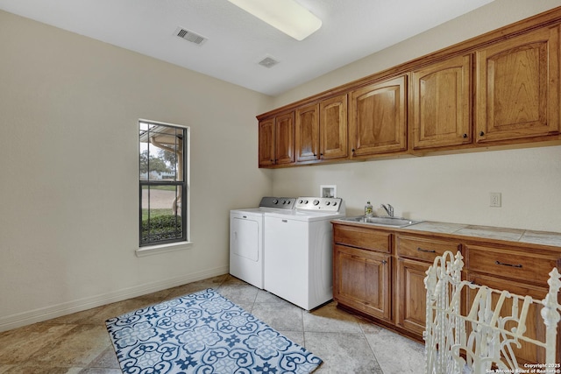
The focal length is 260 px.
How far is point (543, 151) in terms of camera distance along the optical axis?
6.23 ft

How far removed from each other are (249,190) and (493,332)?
324cm

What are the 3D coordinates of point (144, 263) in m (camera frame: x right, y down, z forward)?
(-1.56, 0.87, 2.93)

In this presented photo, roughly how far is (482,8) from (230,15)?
2127 mm

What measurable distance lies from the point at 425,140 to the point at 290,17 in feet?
5.16

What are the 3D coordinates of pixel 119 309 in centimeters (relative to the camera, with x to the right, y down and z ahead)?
(-161, 123, 257)

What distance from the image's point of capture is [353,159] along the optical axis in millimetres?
2793

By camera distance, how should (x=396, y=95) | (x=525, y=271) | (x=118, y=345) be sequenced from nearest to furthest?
(x=525, y=271), (x=118, y=345), (x=396, y=95)

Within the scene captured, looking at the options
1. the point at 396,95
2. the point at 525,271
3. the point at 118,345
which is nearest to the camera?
the point at 525,271

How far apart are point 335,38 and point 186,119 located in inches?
77.1

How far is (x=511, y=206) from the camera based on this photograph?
6.64ft

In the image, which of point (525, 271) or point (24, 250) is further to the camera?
point (24, 250)

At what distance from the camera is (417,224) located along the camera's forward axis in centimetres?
226

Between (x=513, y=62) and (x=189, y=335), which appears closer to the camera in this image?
(x=513, y=62)

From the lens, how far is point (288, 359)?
1838 millimetres

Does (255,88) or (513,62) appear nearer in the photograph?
(513,62)

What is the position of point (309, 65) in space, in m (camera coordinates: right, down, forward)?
(0.36, -1.48, 3.10)

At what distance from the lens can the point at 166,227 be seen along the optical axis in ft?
10.5

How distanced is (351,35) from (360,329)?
2730 millimetres

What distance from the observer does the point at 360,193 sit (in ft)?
9.73

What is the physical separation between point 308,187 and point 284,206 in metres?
0.42

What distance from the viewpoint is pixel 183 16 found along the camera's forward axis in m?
2.24

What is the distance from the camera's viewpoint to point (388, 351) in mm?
1922
